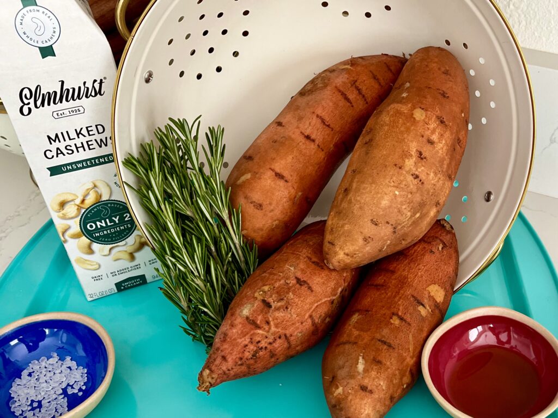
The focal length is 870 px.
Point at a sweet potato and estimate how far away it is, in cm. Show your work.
Location: (400, 164)
Edges: (349, 268), (454, 56)
Apparent size = sqrt((454 - 349)^2 + (268 - 56)^2) = 237 px
True size: about 16.0 cm
Distance = focal length * true size / apparent size = 870 * 16.0 / 237 = 58.7 cm
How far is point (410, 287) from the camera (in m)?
0.609
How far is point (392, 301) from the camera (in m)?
0.602
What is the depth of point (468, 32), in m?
0.618
